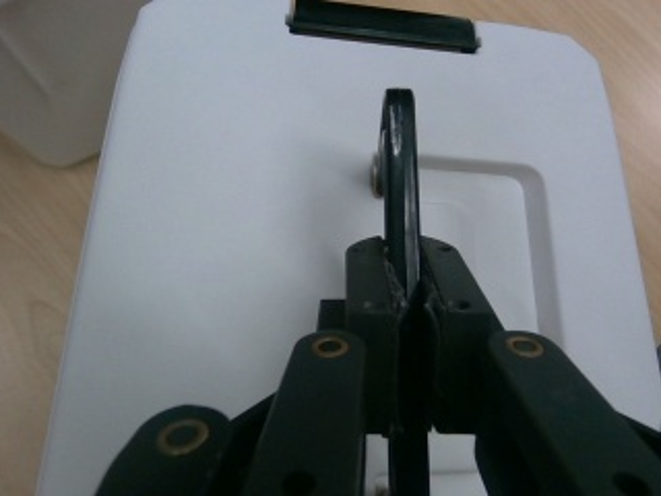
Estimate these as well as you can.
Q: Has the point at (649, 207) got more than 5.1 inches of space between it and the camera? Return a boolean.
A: true
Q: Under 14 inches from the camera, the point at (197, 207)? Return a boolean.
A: true
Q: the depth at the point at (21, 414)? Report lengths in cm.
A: 22.4 centimeters
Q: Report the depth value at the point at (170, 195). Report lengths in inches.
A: 6.1 inches
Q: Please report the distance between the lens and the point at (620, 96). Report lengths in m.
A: 0.307 meters
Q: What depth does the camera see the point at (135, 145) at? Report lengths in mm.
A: 162 millimeters
